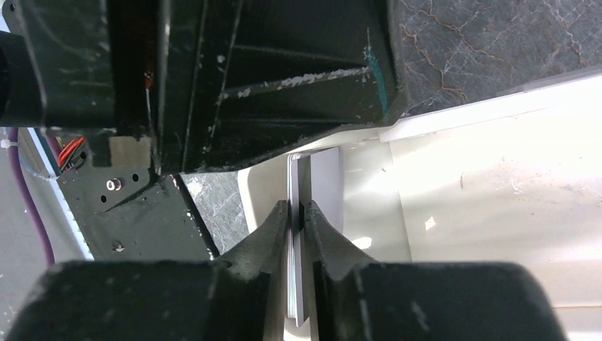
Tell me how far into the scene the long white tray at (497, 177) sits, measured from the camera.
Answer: 0.165 m
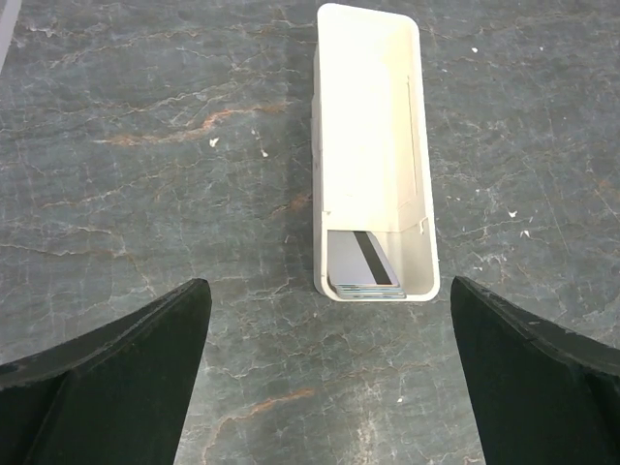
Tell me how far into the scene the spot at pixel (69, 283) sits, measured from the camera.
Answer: 0.343 m
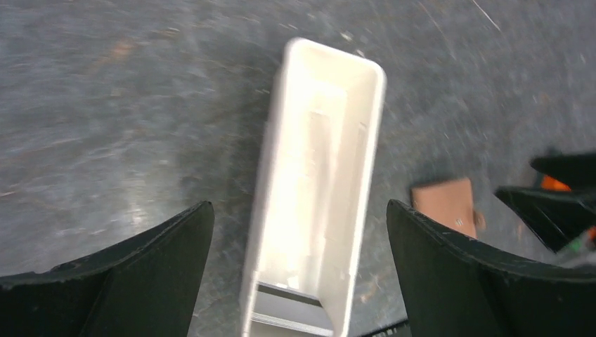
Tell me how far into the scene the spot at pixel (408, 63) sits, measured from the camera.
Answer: 0.378 m
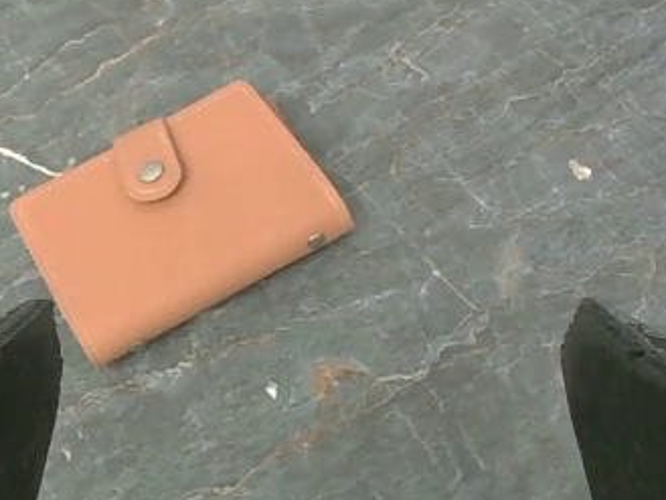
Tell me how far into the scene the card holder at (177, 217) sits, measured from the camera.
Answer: 0.315 m
